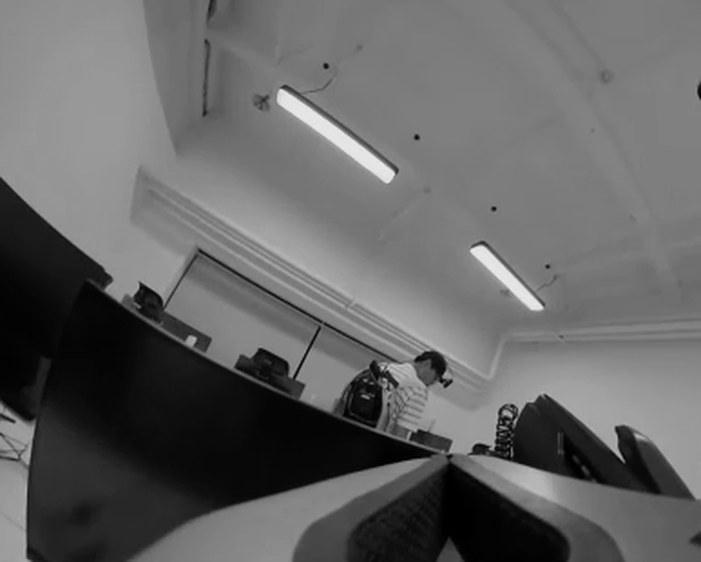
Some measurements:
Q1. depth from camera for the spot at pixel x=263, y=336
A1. ~3.41 meters.

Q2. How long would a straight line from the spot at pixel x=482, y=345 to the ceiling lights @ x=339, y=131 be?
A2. ~3.34 meters.

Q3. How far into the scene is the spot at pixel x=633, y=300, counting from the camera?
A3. ~2.15 meters.

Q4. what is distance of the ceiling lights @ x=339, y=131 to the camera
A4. ~2.15 meters.

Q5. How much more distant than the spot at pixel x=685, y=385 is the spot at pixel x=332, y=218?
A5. ~2.29 meters.

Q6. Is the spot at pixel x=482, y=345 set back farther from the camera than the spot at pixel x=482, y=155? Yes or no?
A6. Yes.

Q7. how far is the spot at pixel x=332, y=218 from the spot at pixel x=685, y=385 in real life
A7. ~4.46 meters.

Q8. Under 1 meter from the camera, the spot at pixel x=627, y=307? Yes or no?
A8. No.

